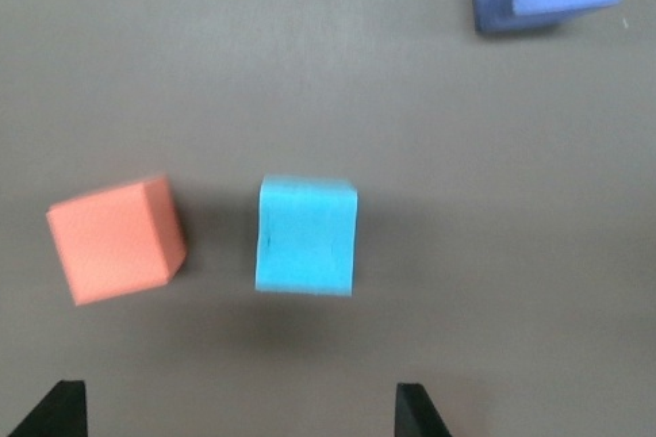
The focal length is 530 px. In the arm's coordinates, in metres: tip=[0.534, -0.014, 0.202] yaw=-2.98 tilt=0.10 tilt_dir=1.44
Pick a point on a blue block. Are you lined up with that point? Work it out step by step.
Blue block: pixel (306, 234)
Where the gripper would land: (265, 256)
Error right in the image: about 0.023 m
Error up in the image: about 0.013 m
Image right, in the arm's axes = (cos(yaw), sin(yaw)) = (cos(-2.98), sin(-2.98)) = (-0.987, -0.161)
Image up, in the arm's axes = (-sin(yaw), cos(yaw)) = (0.161, -0.987)
Move = error right * image right + error up * image up = 0.023 * (-0.987, -0.161) + 0.013 * (0.161, -0.987) = (-0.021, -0.017) m
Goal = tip + move = (0.534, -0.014) + (-0.021, -0.017) = (0.513, -0.031) m
Distance to move = sqrt((-0.021)^2 + (-0.017)^2) = 0.027 m
Lined up (within 0.02 m)? 0.027 >= 0.02, so no
